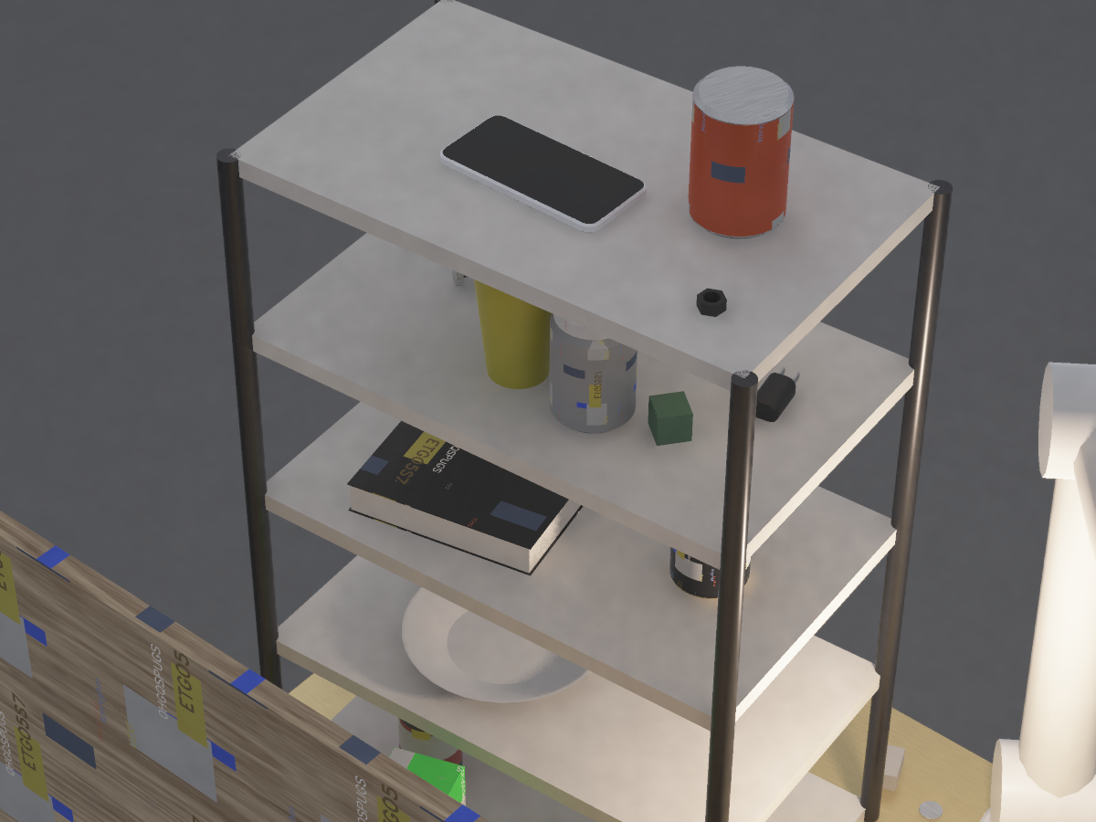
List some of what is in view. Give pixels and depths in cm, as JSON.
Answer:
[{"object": "nut", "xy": [711, 302], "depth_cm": 207.2}, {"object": "phone", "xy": [543, 173], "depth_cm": 219.6}]

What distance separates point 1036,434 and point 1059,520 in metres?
1.898

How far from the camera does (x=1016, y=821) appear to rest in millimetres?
2514

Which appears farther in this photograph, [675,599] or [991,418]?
[991,418]

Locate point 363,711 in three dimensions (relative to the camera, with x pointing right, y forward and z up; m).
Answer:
(-0.175, 2.735, -0.286)

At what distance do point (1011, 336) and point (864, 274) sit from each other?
232.6cm

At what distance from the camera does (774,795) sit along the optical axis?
95.32 inches

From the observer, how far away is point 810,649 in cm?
255.4

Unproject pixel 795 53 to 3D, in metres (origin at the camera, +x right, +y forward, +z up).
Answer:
(0.432, 5.018, 0.625)

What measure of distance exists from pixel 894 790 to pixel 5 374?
205.0 cm

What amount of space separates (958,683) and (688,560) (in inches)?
62.82

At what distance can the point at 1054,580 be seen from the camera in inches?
94.25

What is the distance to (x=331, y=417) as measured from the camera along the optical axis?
4.259 meters

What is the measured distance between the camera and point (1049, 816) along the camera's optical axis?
2.510 meters

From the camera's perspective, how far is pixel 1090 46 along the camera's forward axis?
5040 mm

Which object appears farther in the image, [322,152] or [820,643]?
[820,643]

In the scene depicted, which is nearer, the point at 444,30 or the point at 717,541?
the point at 717,541

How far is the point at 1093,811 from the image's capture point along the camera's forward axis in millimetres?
2506
